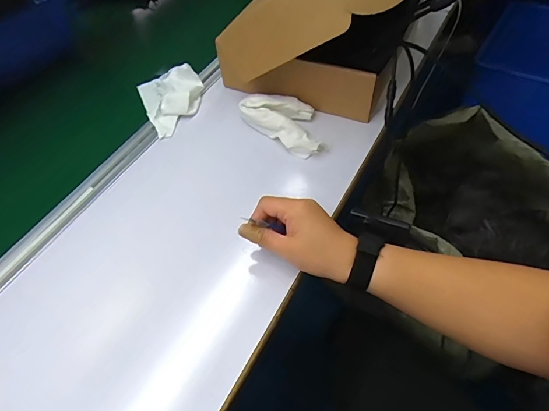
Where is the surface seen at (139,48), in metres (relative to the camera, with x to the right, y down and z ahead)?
(-0.337, -0.394, 0.952)

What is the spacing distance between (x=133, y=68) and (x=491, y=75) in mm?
1090

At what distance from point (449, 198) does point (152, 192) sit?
0.616 meters

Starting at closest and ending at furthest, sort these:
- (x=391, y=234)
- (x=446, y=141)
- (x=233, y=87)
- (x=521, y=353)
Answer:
1. (x=521, y=353)
2. (x=391, y=234)
3. (x=233, y=87)
4. (x=446, y=141)

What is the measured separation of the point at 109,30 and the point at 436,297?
923mm

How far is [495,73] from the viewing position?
120.9 centimetres

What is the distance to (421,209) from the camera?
81.2cm

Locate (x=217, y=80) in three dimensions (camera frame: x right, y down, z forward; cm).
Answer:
(-9.5, -21.0, 64.0)

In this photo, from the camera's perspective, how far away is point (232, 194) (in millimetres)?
720

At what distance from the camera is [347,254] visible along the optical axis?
1.288 feet

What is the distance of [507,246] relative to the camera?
2.455ft

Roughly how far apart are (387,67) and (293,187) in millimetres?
268

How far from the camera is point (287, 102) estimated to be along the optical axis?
56.8cm

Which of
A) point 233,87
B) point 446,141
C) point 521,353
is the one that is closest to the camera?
point 521,353

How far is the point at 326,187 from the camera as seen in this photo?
671 mm

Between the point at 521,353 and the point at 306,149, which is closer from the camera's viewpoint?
the point at 521,353

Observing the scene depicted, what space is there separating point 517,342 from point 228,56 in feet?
1.696

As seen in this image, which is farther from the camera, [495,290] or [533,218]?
[533,218]

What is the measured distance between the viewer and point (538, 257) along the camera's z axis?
2.370 ft

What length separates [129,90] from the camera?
1.016 m

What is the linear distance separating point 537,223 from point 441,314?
1.741 ft

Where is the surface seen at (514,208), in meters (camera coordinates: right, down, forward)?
(0.499, 0.007, 0.793)
